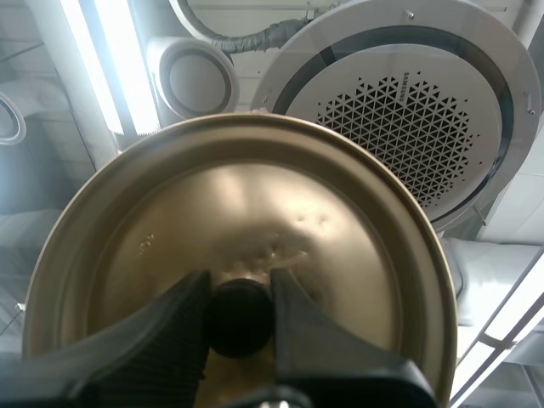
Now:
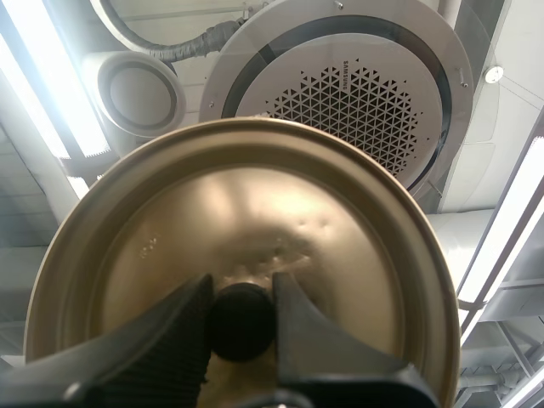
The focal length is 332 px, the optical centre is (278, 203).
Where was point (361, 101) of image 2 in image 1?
[416, 115]
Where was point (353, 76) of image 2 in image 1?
[411, 89]
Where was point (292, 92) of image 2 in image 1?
[347, 97]
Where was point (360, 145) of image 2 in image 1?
[407, 160]
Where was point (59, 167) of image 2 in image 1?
[112, 141]
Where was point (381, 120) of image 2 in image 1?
[433, 137]
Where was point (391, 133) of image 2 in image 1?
[442, 151]
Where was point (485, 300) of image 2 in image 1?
[515, 340]
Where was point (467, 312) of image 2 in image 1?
[492, 349]
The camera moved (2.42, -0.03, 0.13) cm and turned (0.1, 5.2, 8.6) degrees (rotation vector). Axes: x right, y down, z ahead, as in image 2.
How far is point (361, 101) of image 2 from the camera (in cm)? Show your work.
Same point in image 1: (416, 115)
Lens distortion: small
With the camera's turn undone = (416, 115) rotated by (-0.1, -5.2, -8.6) degrees = (368, 101)
Shift in x = 368 − 361 = 7 px, too small to triangulate
Estimated depth ≈ 105.6 cm
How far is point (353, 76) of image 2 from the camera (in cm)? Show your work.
Same point in image 1: (411, 89)
Lens distortion: small
With the camera's turn undone = (411, 89) rotated by (-0.1, -5.2, -8.6) degrees = (360, 77)
Shift in x = 360 − 353 = 7 px, too small to triangulate
Estimated depth ≈ 101.1 cm
